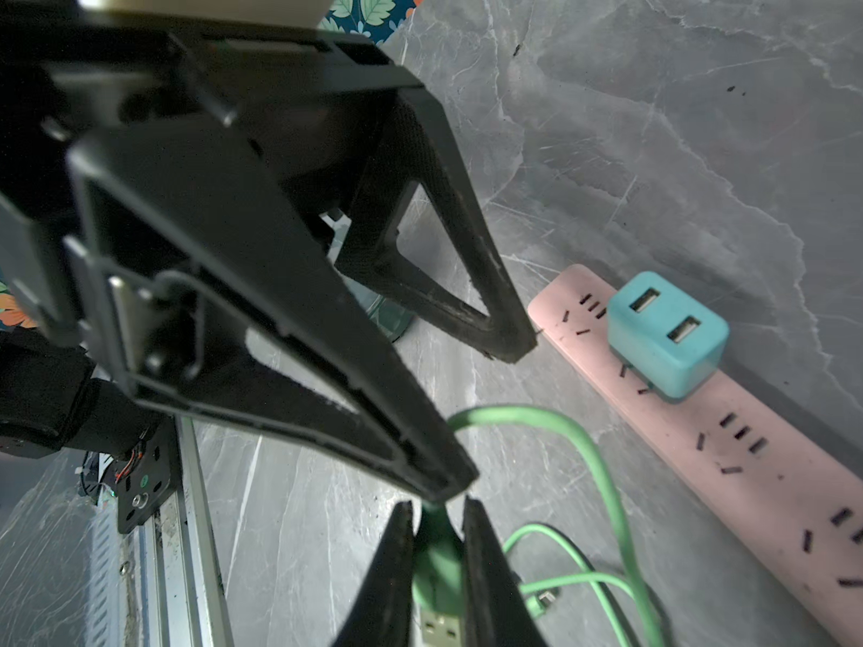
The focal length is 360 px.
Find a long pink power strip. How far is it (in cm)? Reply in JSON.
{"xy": [844, 549], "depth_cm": 12.7}
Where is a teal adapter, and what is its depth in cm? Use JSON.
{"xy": [668, 335], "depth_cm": 14.2}
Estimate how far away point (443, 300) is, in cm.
13.5
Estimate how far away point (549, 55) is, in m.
0.37
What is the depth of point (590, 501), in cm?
19.2
